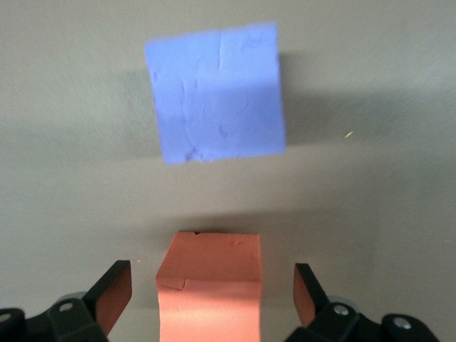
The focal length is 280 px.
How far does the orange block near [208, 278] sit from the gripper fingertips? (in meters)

Around 0.007 meters to the orange block near [208, 278].

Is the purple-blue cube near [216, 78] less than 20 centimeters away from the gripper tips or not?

yes

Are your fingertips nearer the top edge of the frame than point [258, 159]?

No.

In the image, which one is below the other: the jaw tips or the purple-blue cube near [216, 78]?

The jaw tips appear below the purple-blue cube near [216, 78] in the image.

